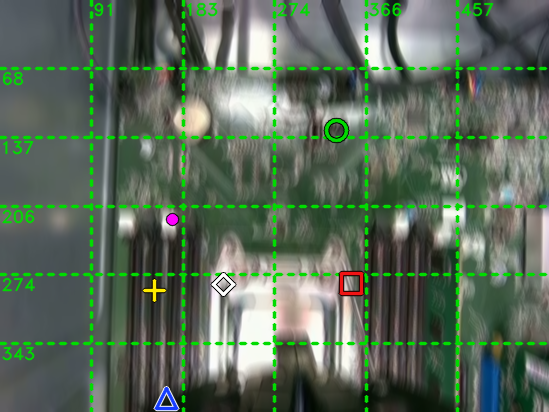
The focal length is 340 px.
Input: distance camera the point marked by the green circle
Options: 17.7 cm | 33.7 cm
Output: 17.7 cm
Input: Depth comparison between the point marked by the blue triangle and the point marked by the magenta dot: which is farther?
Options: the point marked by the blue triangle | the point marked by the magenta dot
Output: the point marked by the magenta dot
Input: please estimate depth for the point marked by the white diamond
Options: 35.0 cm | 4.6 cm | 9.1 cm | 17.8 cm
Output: 17.8 cm
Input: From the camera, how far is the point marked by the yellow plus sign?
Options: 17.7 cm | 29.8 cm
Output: 17.7 cm
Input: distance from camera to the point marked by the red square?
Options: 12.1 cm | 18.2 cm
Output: 18.2 cm
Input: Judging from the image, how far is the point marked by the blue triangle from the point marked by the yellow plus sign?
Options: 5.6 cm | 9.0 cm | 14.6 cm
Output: 9.0 cm
